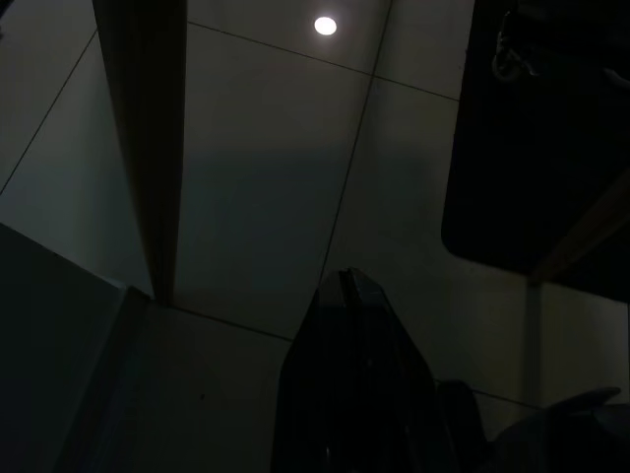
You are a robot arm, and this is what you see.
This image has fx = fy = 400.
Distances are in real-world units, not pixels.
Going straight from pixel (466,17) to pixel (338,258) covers 68.1 cm.
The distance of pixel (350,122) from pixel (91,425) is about 66.9 cm.
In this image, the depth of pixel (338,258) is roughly 69.2 cm.
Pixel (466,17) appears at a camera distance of 92.0 cm.
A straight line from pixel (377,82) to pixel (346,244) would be 37.5 cm long.
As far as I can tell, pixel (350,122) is 79.7 cm from the camera.
